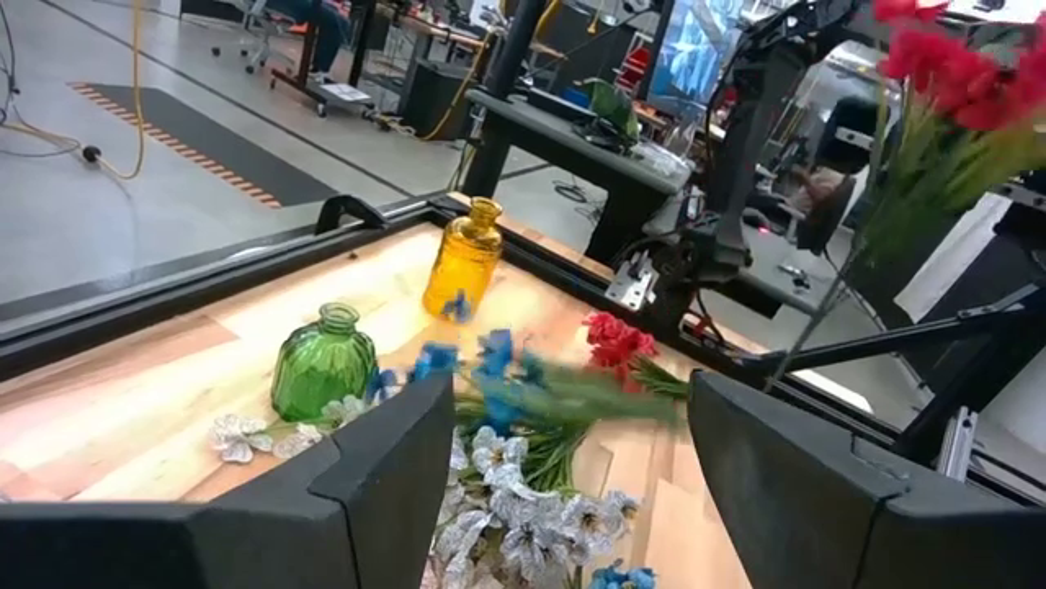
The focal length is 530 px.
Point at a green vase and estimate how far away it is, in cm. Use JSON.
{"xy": [329, 359], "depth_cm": 36.5}
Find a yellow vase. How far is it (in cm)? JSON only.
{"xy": [469, 247], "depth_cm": 54.0}
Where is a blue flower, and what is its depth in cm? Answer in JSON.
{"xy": [455, 311], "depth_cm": 56.5}
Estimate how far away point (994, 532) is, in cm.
4.5
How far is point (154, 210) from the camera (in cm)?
208.1
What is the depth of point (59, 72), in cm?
281.7
